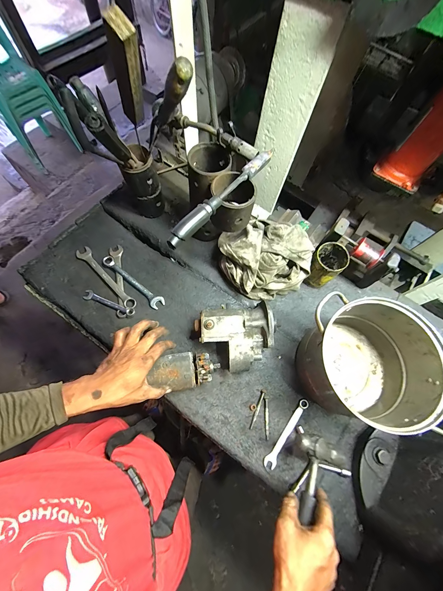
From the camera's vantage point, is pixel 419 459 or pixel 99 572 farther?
pixel 419 459

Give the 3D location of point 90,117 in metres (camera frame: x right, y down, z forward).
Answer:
(-0.184, -0.249, 0.333)

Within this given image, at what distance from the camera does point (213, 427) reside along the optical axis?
0.51 metres

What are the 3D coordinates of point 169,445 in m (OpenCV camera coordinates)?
(-0.251, 0.716, 1.131)

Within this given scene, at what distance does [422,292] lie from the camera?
74.8 cm

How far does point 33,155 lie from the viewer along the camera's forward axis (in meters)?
2.02

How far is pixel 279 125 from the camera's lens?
62.9 cm

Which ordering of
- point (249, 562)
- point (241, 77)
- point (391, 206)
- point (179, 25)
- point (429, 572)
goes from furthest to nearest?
point (391, 206) → point (249, 562) → point (241, 77) → point (179, 25) → point (429, 572)

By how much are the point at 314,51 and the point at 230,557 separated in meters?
1.81

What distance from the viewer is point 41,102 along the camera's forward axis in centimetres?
174.2

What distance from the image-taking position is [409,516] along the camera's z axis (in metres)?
0.39

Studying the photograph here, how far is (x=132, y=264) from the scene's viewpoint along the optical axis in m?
0.64

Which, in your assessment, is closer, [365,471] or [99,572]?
[99,572]

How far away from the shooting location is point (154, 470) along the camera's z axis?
44.0 cm

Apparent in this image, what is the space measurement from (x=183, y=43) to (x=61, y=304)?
2.028ft

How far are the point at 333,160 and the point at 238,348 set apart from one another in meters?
2.18

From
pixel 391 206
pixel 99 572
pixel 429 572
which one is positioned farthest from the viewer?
pixel 391 206

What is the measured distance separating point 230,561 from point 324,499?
3.696ft

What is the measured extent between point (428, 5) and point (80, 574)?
31.71 inches

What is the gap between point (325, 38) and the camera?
45.3cm

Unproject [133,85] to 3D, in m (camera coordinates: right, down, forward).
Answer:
(-0.108, -0.258, 0.290)

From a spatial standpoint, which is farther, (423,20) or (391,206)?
(391,206)

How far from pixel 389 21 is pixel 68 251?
2.616 feet
